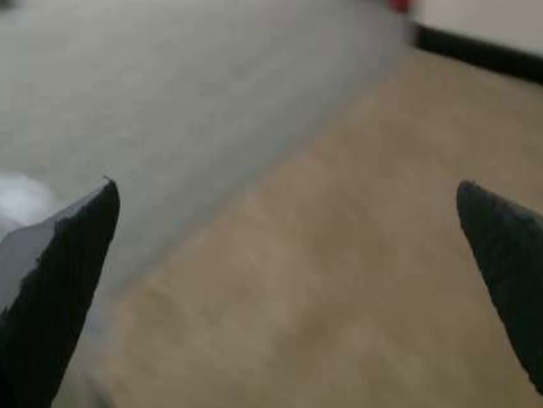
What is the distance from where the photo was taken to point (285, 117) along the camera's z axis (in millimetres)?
1041

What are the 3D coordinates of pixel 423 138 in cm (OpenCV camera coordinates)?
(32.7, -10.6, 90.5)

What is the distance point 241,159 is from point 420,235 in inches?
16.30

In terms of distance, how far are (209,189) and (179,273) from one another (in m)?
0.205

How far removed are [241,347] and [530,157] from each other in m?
0.627

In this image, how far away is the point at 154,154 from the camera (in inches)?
39.27

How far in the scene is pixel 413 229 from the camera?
74.7 centimetres

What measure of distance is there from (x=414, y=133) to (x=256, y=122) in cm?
37.5

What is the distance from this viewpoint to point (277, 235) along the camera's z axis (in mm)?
780

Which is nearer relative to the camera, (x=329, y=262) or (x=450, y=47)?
(x=329, y=262)

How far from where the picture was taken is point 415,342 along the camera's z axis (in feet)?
2.003

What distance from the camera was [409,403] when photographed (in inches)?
21.97

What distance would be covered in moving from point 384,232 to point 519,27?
50.0 cm

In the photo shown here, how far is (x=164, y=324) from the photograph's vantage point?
662mm

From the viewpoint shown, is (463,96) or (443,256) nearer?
(443,256)

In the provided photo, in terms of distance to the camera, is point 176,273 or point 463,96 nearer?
point 176,273

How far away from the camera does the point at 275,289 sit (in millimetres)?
703

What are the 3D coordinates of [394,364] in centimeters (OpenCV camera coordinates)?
(17.4, 17.2, 59.5)

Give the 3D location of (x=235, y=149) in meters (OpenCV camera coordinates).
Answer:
(-0.086, -0.096, 0.977)

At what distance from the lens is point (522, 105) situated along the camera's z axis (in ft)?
3.056

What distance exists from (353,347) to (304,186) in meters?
0.305
